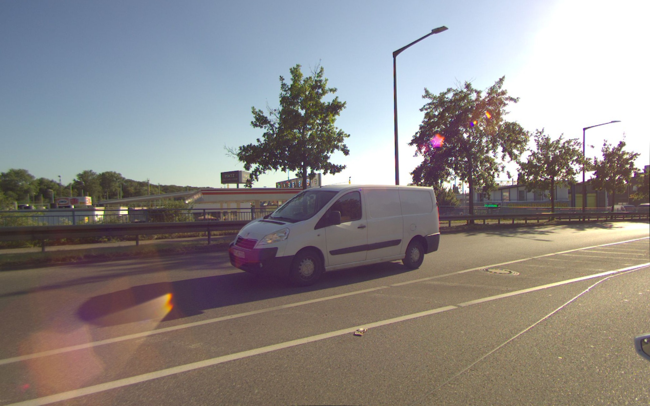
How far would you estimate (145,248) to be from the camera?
8773 millimetres

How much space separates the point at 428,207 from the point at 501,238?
8.09 metres

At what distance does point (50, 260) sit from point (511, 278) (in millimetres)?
10030

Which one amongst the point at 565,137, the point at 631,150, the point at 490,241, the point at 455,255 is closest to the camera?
the point at 455,255

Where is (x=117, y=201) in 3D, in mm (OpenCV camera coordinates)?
(-25387, -444, 40343)

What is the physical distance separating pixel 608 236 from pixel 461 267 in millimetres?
13498

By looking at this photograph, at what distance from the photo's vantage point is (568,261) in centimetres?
911

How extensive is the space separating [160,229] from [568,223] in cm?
2869

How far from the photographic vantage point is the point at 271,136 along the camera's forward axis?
13027mm

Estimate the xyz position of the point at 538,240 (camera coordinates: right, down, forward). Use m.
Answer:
(8.75, 1.41, 13.83)

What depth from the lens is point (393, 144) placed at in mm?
16118

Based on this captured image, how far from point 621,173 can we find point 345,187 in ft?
128

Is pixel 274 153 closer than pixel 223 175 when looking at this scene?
Yes

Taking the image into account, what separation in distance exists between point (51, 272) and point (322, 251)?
5367mm

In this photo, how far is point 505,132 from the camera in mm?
20780

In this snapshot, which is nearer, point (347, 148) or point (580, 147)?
point (347, 148)

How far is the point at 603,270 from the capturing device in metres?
8.02

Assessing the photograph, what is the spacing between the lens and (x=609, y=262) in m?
8.98

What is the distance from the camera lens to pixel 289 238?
21.7 feet

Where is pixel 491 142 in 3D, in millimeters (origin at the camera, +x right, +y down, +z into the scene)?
(9622, -3548, 19514)

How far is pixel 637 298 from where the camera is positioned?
5.56m

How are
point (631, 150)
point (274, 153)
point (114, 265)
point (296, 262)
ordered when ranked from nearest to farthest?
point (296, 262), point (114, 265), point (274, 153), point (631, 150)

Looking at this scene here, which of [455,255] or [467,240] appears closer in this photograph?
[455,255]
